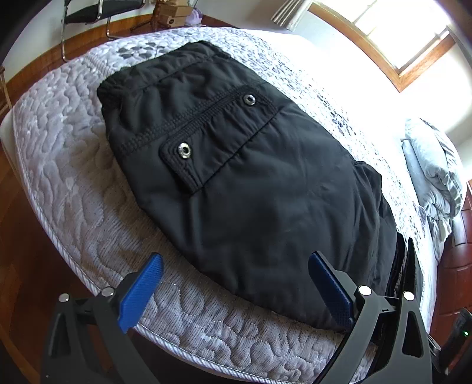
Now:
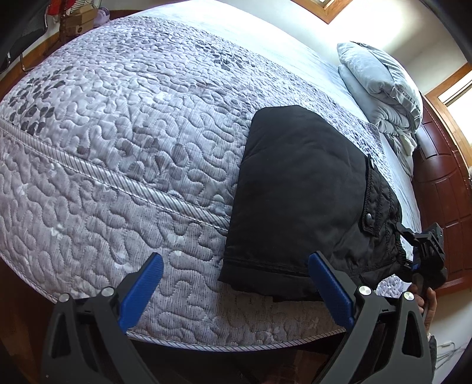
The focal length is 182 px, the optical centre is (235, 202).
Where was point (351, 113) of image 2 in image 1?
[409, 194]
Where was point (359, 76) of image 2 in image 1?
[420, 156]
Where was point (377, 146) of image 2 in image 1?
[421, 229]
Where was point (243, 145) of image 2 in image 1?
hidden
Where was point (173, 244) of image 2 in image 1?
hidden
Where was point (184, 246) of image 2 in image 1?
hidden
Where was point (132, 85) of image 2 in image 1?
hidden
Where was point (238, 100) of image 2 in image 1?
hidden
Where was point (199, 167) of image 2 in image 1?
hidden
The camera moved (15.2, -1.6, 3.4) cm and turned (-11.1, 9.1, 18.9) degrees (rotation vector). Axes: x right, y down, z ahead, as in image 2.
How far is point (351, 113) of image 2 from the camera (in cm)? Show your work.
In image 1: (409, 194)
Lens distortion: too large to triangulate
Depth ≈ 66.1 cm
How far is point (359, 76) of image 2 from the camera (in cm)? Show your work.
In image 1: (420, 156)
Lens distortion: too large to triangulate
Depth ≈ 72.7 cm
